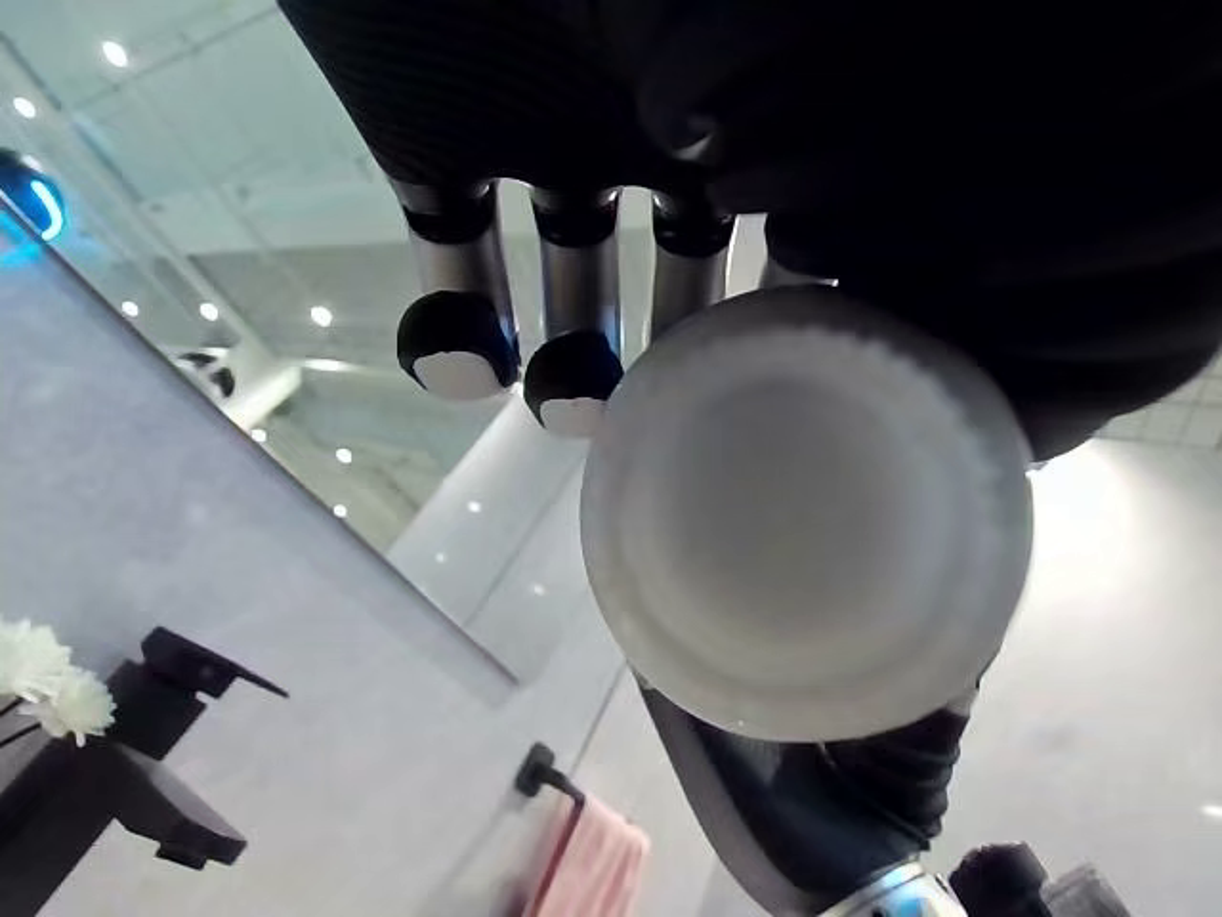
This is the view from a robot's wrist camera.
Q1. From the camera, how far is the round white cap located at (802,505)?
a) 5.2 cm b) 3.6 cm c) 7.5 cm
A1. c

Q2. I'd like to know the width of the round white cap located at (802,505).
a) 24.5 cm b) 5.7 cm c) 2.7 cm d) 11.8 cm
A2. b

